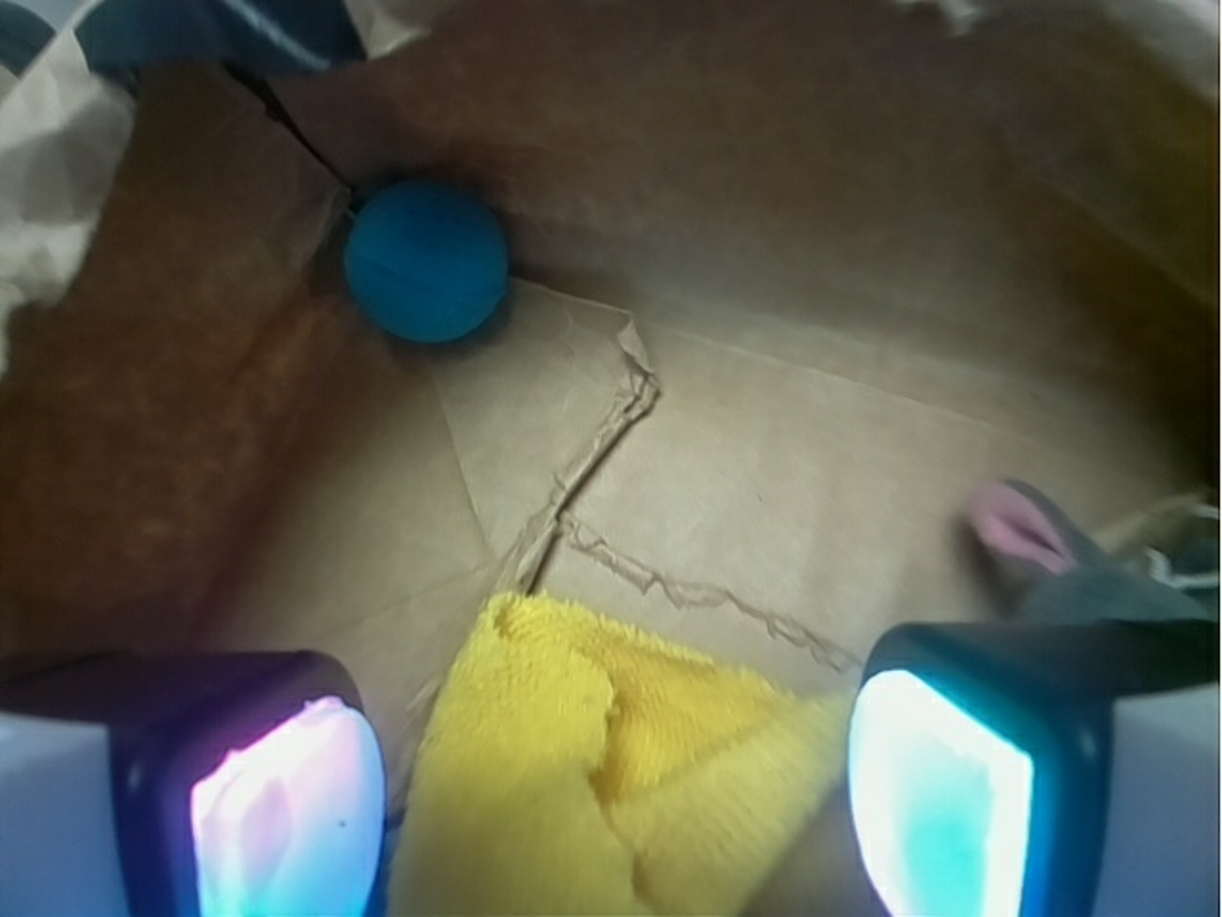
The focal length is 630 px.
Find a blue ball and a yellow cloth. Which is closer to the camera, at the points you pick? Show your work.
Blue ball: at (428, 262), depth ≈ 14.9 cm
Yellow cloth: at (611, 763), depth ≈ 9.8 cm
Comparison: 9.8 < 14.9
Closer: yellow cloth
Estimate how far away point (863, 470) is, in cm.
14.3
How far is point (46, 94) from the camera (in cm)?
7.5
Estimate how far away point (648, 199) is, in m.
0.157
